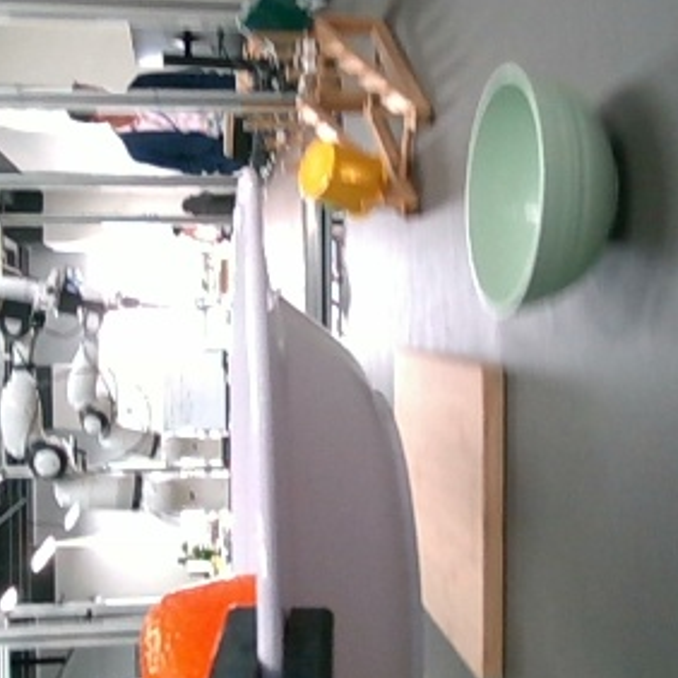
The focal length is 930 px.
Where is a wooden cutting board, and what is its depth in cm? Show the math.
Location: (445, 393)
Endpoints: (449, 357), (449, 643)
Span in the image = 643 − 357 = 286 px
Real span ≈ 24.6 cm
Depth = focal length × real span ÷ span in the image = 930 × 24.6 ÷ 286 = 80.0 cm
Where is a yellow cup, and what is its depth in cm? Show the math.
Location: (345, 176)
Endpoints: (333, 204), (353, 147)
Span in the image = √((353 − 333)² + (204 − 147)²) = 60 px
Real span ≈ 6.2 cm
Depth = focal length × real span ÷ span in the image = 930 × 6.2 ÷ 60 = 96.1 cm
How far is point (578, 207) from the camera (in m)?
0.462
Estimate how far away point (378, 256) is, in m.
1.156
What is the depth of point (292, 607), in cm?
15.9
